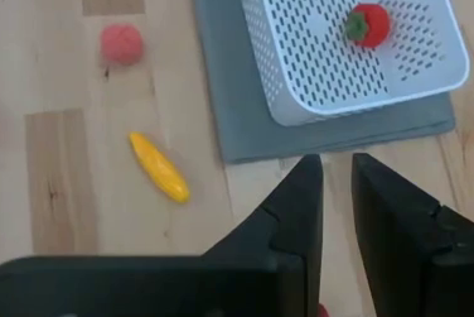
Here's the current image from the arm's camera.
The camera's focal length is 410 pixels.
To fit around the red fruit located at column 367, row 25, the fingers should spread 39 mm.
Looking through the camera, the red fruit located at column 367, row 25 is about 353 mm away.
